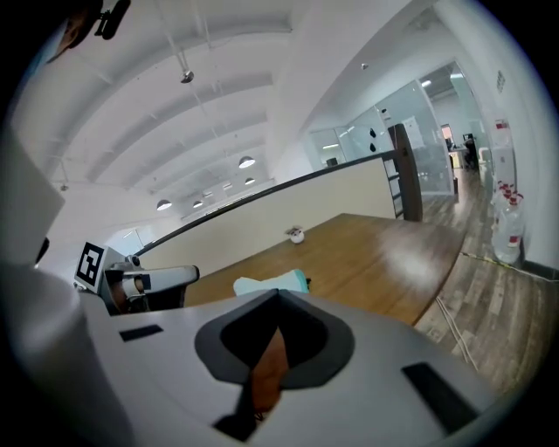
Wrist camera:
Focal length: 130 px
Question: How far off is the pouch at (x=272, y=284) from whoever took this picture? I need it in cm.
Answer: approximately 32.0 cm

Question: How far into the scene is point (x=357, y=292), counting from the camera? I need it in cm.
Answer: approximately 22.8 cm

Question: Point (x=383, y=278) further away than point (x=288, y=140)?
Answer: nope

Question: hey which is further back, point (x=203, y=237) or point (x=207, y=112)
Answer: point (x=207, y=112)

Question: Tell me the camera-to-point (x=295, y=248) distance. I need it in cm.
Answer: approximately 54.9 cm

